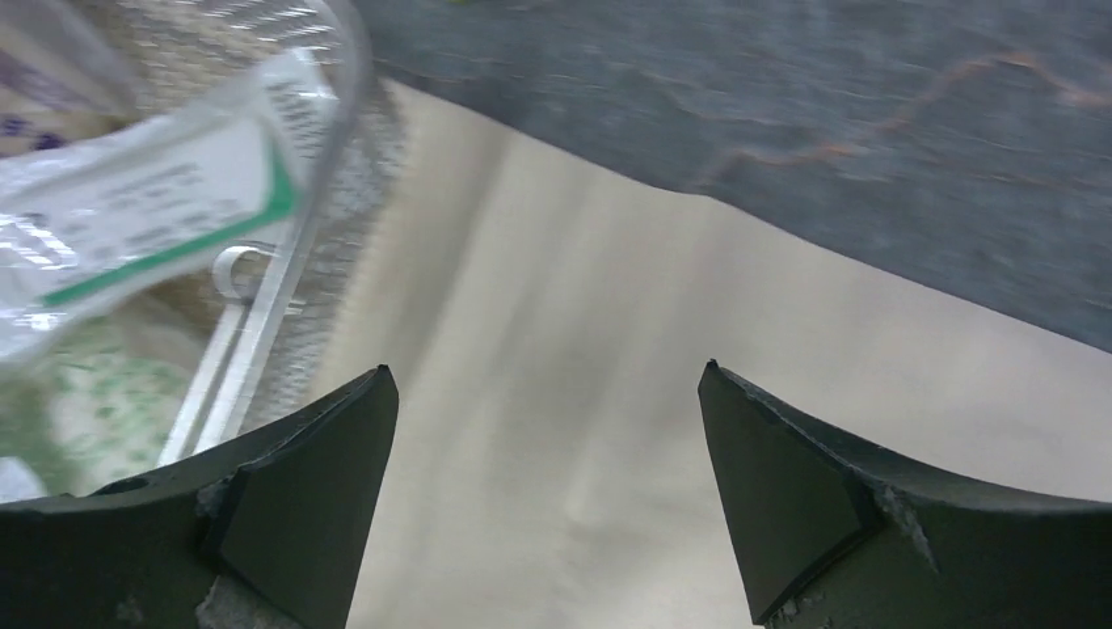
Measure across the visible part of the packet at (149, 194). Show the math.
True size: about 4.9 cm
Edge pixels: (118, 131), (187, 273)
Apparent size = sqrt((187 - 118)^2 + (273 - 131)^2) = 158 px
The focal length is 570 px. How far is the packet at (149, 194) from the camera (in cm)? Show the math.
Distance from the camera = focal length * true size / apparent size = 570 * 4.9 / 158 = 17.7 cm
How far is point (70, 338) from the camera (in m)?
0.171
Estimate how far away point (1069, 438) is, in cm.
22.3
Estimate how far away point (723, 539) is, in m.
0.218
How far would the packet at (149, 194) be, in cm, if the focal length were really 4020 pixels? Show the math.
Distance from the camera = focal length * true size / apparent size = 4020 * 4.9 / 158 = 124.7 cm
